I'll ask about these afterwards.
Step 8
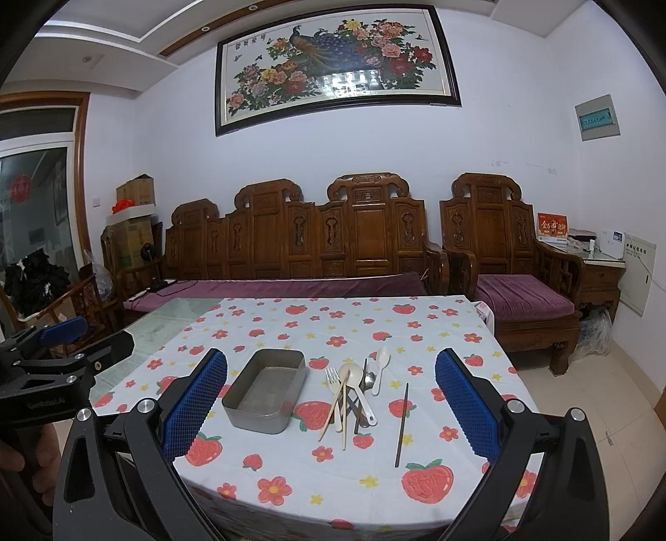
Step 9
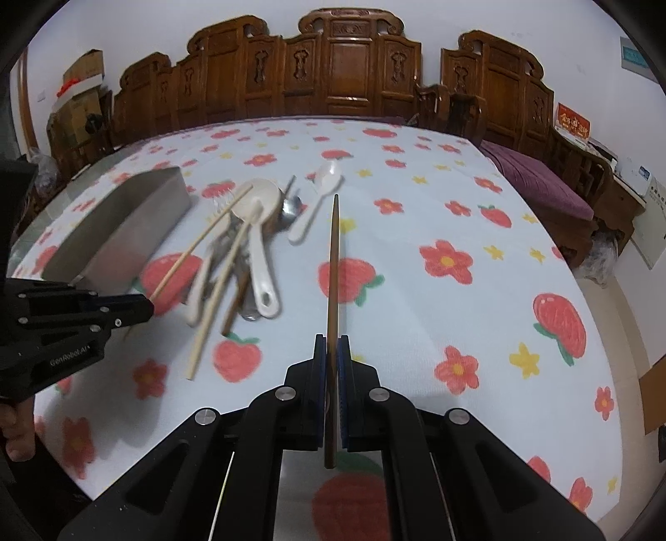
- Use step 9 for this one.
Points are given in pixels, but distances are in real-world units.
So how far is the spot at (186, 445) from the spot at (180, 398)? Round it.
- 4 inches.
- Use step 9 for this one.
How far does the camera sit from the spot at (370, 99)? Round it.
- 40 inches.
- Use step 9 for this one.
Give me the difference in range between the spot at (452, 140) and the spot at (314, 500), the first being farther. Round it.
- 16 inches.
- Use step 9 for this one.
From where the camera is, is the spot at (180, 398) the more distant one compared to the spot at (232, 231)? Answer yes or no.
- No.
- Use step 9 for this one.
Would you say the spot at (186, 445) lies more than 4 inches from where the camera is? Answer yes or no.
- No.
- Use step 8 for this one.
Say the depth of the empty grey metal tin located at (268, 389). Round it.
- 20 inches.
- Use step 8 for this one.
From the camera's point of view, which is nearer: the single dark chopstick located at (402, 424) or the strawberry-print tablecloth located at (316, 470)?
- The strawberry-print tablecloth.
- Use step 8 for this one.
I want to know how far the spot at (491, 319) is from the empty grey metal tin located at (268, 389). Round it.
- 35 inches.
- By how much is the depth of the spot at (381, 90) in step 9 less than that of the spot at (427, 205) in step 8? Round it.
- 22 inches.
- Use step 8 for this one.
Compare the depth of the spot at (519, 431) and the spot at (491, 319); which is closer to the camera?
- The spot at (519, 431).
